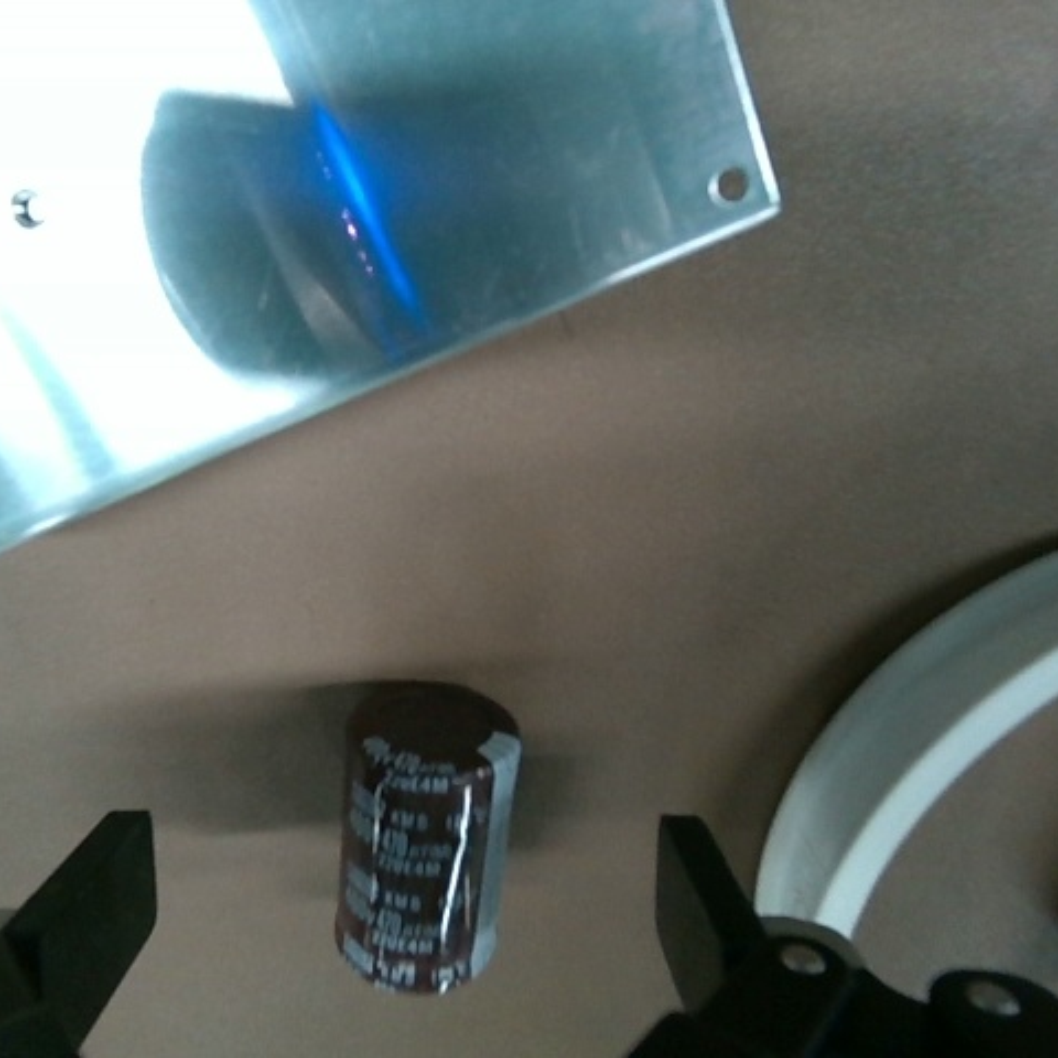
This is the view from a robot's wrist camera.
Input: Is the dark brown capacitor at (419, 836) small enough across to fit a 1 cm opening?
Output: No.
Input: how far away is the dark brown capacitor at (419, 836) from the camera in this shot
(Unit: centimeters) Just the number.
Output: 13.8
Input: What's the physical length of the dark brown capacitor at (419, 836), in centimeters? Just the number.
Output: 5.3
